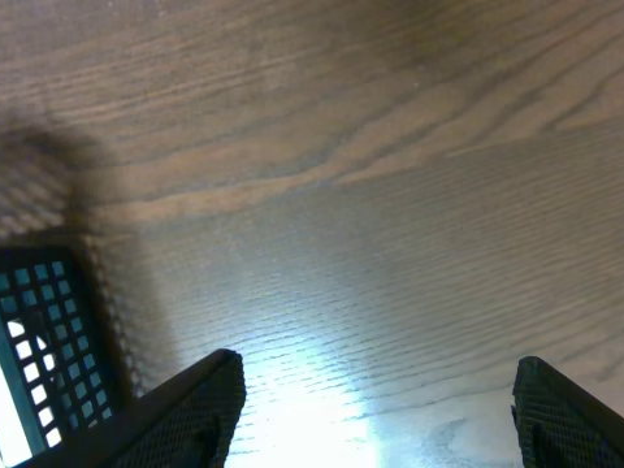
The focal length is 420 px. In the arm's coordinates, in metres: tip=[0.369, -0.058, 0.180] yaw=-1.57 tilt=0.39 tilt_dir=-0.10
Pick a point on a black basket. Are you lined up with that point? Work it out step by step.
Black basket: pixel (25, 285)
Where the gripper would land: (365, 272)
Offset right in the picture ≈ -0.185 m
Offset up in the picture ≈ -0.001 m
Picture right, in the arm's axes = (cos(yaw), sin(yaw)) = (cos(-1.57), sin(-1.57)) = (0.001, -1.000)
Picture up, in the arm's axes = (-sin(yaw), cos(yaw)) = (1.000, 0.001)
Move = offset right × picture right + offset up × picture up = -0.185 × (0.001, -1.000) + (-0.001) × (1.000, 0.001) = (-0.001, 0.185) m
Target = tip + move = (0.369, -0.058) + (-0.001, 0.185) = (0.368, 0.127) m
Length of the move = √((-0.001)² + 0.185²) = 0.185 m
Lined up (within 0.02 m)? 0.185 ≥ 0.02, so no
